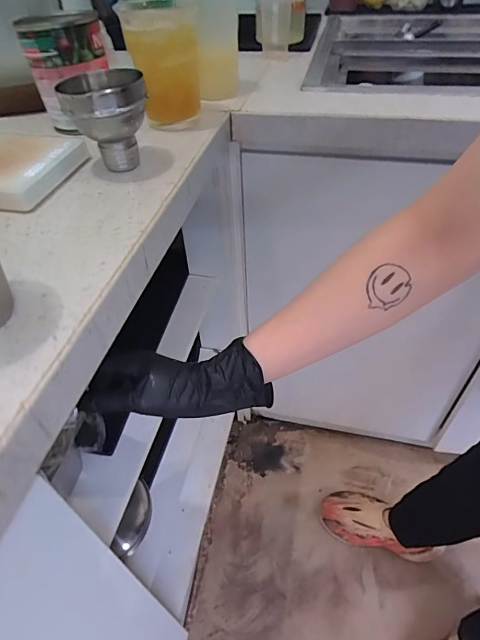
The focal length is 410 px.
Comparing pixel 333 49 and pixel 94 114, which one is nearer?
pixel 94 114

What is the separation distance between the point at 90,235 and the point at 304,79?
1.413ft

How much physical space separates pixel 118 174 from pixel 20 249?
13.9 centimetres

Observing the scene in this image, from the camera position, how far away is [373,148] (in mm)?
537

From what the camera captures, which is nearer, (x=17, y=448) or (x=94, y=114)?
(x=17, y=448)

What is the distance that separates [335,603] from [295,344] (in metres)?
0.748

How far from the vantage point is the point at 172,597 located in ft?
2.517

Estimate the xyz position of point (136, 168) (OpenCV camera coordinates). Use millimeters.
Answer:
(-110, -160, 432)

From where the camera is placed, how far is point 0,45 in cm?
53.6

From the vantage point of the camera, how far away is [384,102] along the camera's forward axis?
550mm

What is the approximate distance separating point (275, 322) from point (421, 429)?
763 mm

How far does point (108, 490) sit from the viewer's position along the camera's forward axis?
49.8 centimetres

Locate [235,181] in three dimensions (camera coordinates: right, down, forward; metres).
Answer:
(-0.007, -0.208, 0.611)

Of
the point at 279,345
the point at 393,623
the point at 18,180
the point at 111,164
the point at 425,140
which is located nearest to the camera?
the point at 279,345

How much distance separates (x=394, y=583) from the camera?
2.752ft

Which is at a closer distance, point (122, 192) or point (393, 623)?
point (122, 192)

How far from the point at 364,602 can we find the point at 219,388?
0.743m

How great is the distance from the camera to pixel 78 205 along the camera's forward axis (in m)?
0.390

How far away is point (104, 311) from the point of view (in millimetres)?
299

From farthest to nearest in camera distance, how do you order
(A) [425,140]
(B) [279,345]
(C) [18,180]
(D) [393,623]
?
(D) [393,623]
(A) [425,140]
(C) [18,180]
(B) [279,345]

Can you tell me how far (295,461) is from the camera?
3.353 ft

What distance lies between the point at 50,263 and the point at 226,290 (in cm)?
47.2

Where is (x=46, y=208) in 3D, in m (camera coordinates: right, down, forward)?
(-0.181, -0.104, 0.383)
